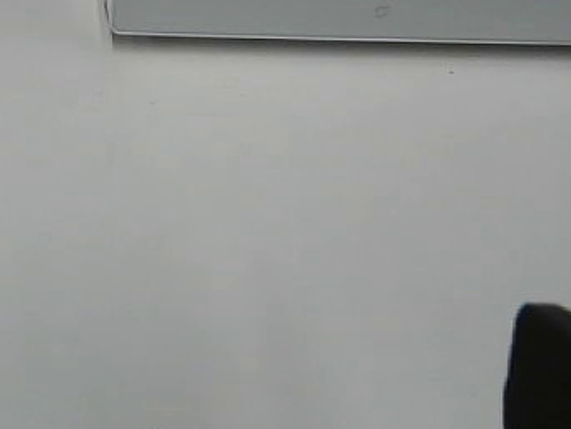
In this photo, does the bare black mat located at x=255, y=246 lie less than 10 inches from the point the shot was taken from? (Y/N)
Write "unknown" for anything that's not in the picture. unknown
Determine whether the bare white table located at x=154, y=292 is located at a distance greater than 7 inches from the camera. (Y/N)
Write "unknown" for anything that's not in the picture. Y
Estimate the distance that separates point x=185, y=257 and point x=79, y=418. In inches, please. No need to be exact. 4
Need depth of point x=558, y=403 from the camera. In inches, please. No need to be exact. 4
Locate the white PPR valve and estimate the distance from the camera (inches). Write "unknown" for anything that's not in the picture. unknown
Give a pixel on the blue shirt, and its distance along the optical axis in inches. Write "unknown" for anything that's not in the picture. unknown
